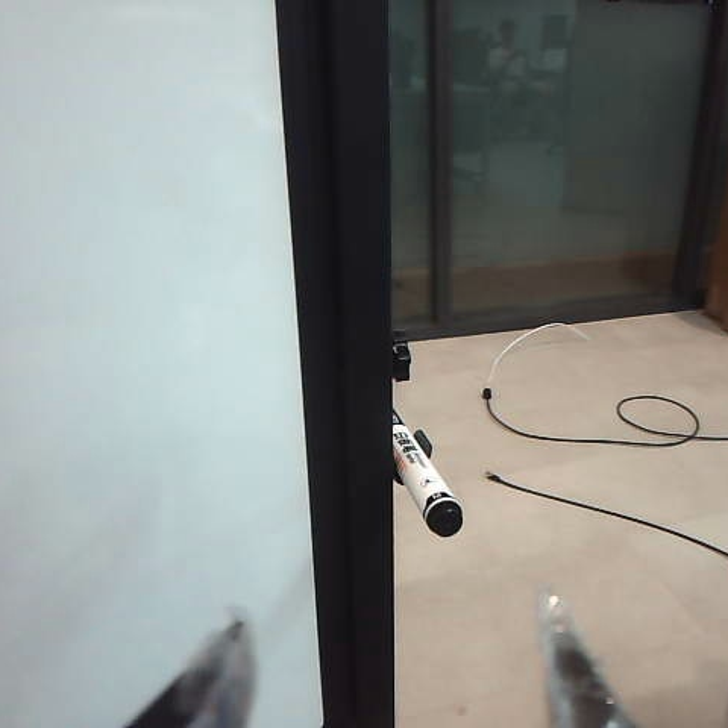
Q1. What distance is the whiteboard @ (120,302) from the robot's fingertips? (Unit: m)
A1. 0.210 m

Q2. In the direction the gripper is pointing, how far off is the pen @ (425,478)? (Unit: m)
A2. 0.164 m

